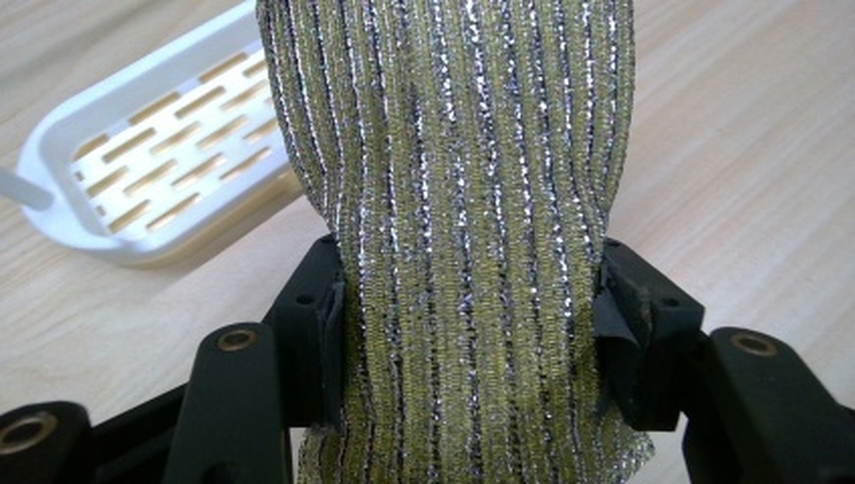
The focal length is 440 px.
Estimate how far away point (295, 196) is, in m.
0.18
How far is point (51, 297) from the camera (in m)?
0.17
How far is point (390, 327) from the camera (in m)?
0.08
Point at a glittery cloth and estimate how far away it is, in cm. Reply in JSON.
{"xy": [452, 99], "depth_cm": 7.8}
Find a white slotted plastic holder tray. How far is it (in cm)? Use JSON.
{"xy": [156, 156], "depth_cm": 17.1}
